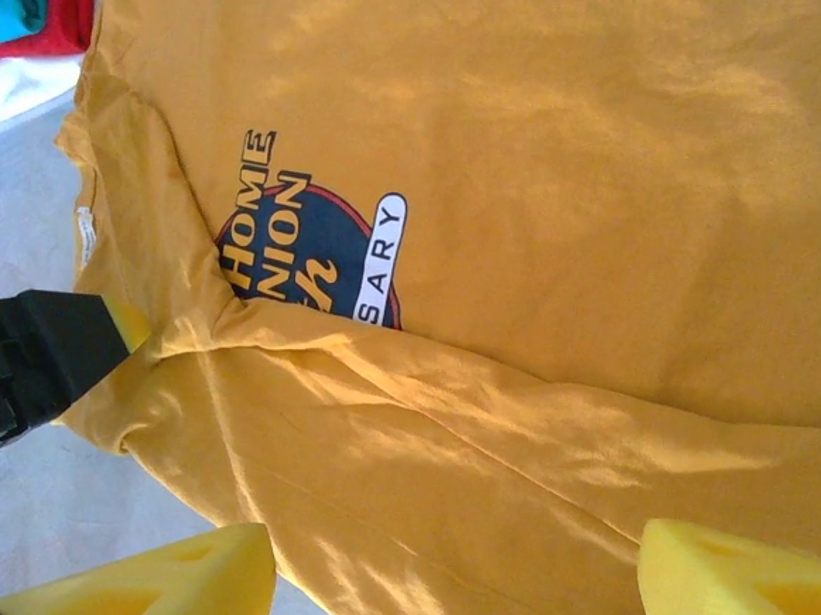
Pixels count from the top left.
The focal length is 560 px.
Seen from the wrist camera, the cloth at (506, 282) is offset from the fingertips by 0.022 m right.
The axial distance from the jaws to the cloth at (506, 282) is 0.138 m.
